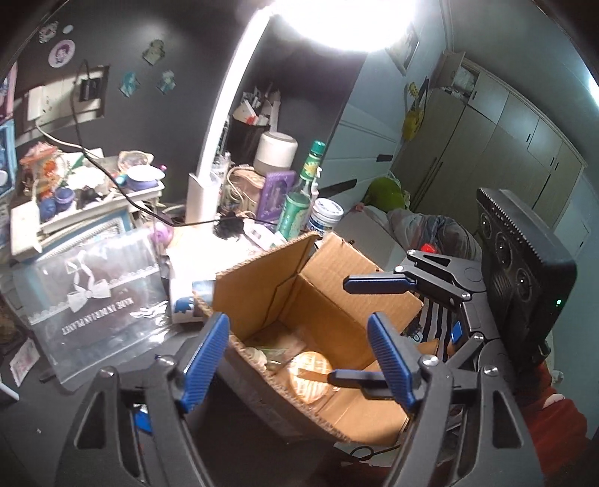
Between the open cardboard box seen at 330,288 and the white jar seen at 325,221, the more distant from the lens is the white jar.
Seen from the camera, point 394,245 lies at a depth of 42 in.
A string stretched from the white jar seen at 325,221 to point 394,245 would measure 27 in.
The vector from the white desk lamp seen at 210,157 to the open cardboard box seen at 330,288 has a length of 11 in.
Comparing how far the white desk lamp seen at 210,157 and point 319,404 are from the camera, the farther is the white desk lamp seen at 210,157.
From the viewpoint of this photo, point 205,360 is 3 in away.
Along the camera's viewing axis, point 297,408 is 5 in out.
